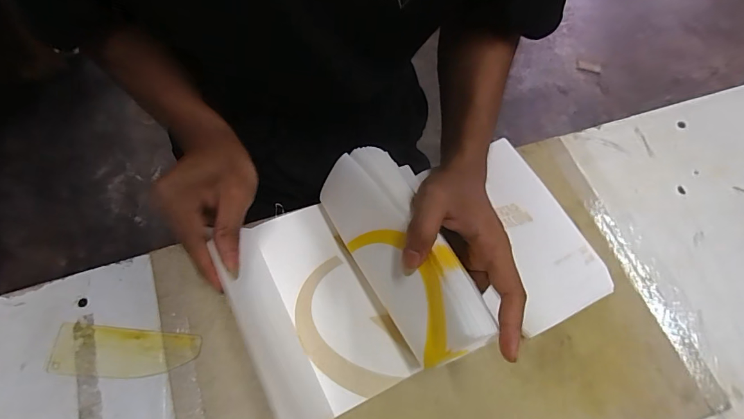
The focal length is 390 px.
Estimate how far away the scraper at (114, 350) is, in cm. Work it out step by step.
Opposite edges: (54, 341), (196, 357)
Actual size ≈ 12.1 cm
Size in pixels = √((196 - 54)² + (357 - 341)²) = 143 px
Depth = focal length × actual size / size in pixels = 390 × 12.1 / 143 = 33.0 cm
